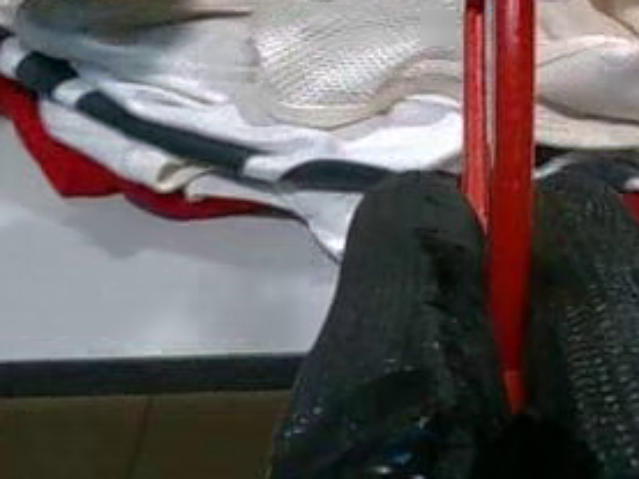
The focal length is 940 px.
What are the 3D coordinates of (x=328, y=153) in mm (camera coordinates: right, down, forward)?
(3, -27, 285)

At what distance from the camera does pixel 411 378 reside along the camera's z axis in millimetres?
61

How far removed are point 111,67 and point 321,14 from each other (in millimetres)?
75

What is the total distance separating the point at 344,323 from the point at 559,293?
0.054 ft

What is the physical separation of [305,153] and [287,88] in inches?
1.00

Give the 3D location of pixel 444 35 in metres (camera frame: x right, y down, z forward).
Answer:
(0.041, -0.066, 0.296)

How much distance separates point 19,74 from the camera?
336mm

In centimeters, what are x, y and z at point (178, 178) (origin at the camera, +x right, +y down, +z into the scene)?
(-4.4, -2.0, 30.0)

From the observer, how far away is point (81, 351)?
274mm

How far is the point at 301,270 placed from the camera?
0.937ft

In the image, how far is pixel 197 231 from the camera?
30.6cm

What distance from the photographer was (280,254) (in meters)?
0.292

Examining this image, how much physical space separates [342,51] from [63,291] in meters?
0.114

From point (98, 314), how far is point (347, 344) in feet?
0.748

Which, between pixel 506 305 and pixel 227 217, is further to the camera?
pixel 227 217

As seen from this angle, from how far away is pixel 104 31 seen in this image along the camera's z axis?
331 mm

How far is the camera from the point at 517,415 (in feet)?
0.220

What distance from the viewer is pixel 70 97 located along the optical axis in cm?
32.1

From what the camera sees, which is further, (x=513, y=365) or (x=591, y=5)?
(x=591, y=5)
